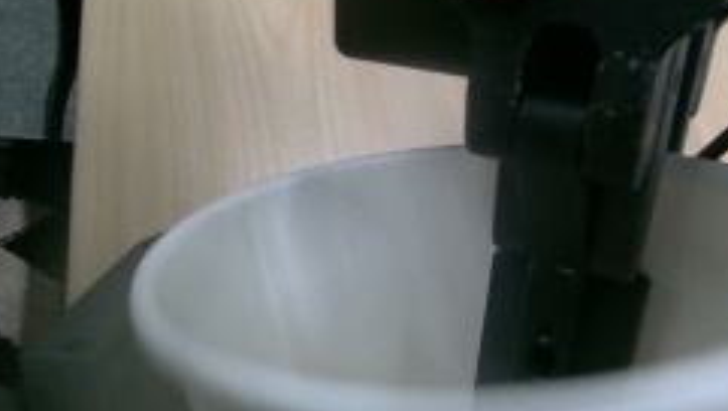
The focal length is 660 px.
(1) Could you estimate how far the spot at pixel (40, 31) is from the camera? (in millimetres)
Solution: About 1031 millimetres.
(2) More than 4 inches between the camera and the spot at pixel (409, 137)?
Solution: Yes.
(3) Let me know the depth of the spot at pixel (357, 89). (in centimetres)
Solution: About 25.5 centimetres.
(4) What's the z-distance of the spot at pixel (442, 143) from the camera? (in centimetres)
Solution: About 25.0 centimetres.
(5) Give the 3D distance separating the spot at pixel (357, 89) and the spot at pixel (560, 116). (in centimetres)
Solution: About 18.6 centimetres.
